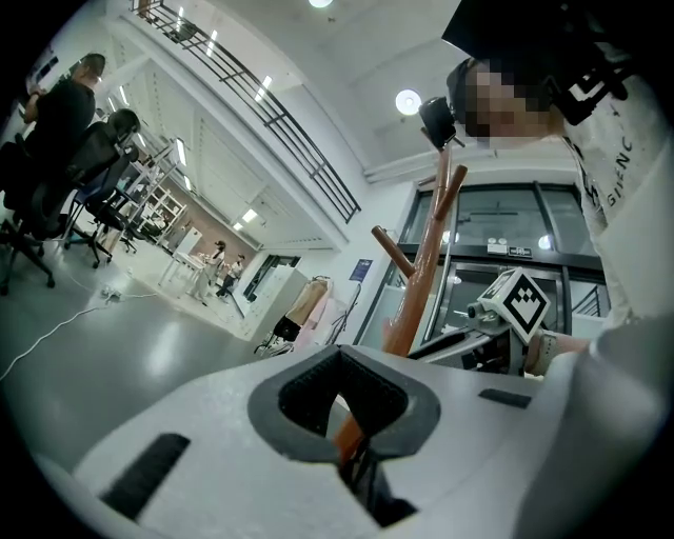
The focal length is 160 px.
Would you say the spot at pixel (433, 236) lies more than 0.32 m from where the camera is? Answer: no
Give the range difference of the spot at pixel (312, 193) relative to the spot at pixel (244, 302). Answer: Something like -3.09 m.
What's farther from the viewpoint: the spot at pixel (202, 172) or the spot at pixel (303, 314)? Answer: The spot at pixel (202, 172).
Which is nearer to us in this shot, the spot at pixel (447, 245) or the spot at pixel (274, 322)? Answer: The spot at pixel (447, 245), by the look of it.
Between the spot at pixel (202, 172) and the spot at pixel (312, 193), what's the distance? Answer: That's roughly 3.82 m.
